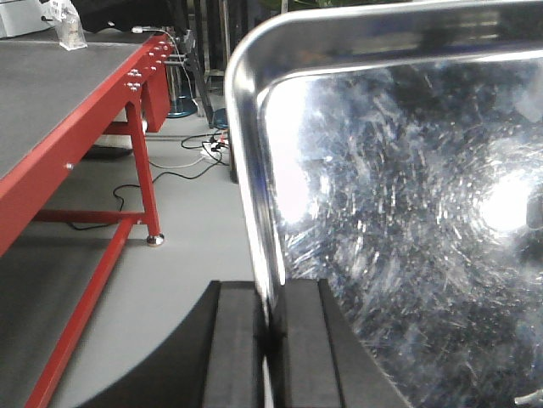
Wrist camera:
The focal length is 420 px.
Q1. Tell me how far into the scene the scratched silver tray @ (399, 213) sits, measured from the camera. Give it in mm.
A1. 166 millimetres

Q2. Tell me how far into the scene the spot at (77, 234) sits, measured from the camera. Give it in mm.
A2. 1908 millimetres

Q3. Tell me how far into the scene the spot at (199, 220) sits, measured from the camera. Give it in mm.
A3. 2070 millimetres

